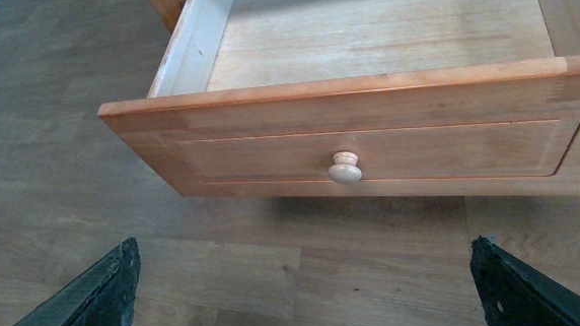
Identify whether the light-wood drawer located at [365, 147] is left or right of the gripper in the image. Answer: right
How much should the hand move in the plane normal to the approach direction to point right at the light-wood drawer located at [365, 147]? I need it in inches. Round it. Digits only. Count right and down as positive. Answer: (3, 3)
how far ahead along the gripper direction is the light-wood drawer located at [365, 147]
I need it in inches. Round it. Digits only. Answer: 7
